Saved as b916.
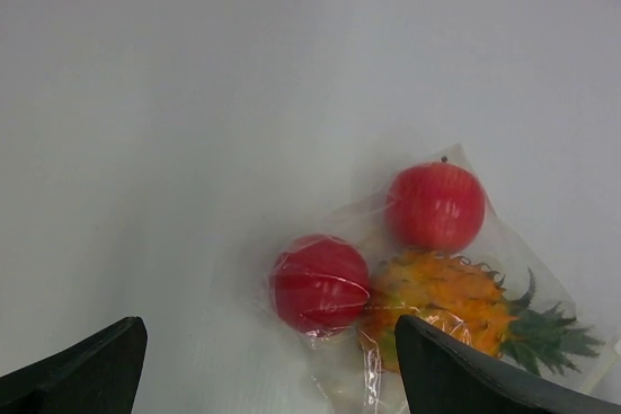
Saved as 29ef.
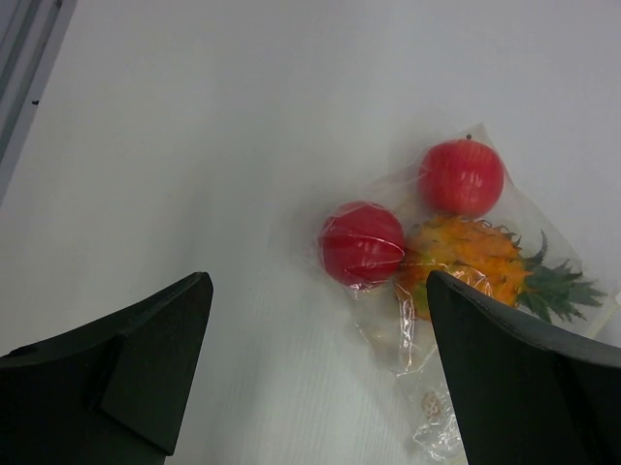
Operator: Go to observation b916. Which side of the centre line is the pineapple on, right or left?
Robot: Right
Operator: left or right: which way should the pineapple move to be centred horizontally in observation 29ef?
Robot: Left
